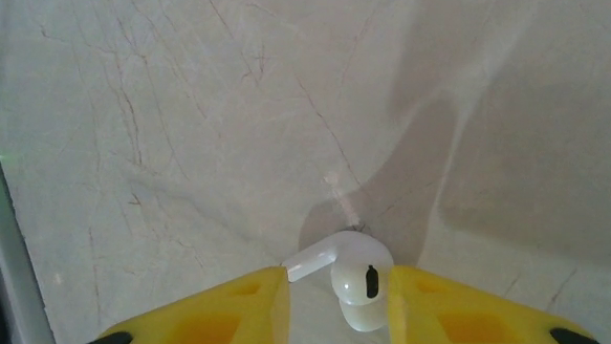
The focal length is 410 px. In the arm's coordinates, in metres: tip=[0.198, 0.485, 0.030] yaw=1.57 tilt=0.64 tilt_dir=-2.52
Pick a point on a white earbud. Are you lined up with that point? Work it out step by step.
White earbud: pixel (362, 261)
Spot straight below the gripper: (344, 282)
Gap right in the image ≈ 0.004 m
Gap up in the image ≈ 0.005 m
Image right, in the arm's axes = (cos(yaw), sin(yaw)) = (cos(1.57), sin(1.57)) = (0.001, 1.000)
Image up, in the arm's axes = (-sin(yaw), cos(yaw)) = (-1.000, 0.001)
Move = gap right × image right + gap up × image up = 0.004 × (0.001, 1.000) + 0.005 × (-1.000, 0.001) = (-0.005, 0.004) m
New position = tip + move = (0.198, 0.485) + (-0.005, 0.004) = (0.193, 0.489) m
Length of the move = √((-0.005)² + 0.004²) = 0.006 m
Lined up (within 0.02 m)? 0.006 < 0.02, so yes
